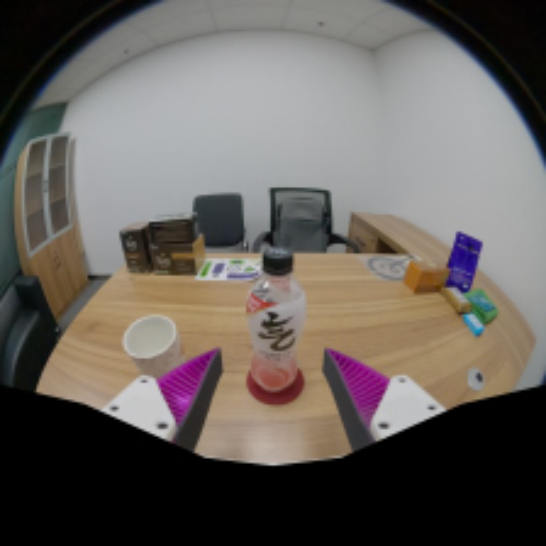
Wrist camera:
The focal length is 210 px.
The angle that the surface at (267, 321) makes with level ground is 82 degrees.
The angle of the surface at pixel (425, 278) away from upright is 2 degrees.
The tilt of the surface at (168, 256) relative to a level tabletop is 89 degrees.
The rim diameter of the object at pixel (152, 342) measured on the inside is 8.5 cm.
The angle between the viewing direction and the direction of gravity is 61 degrees.
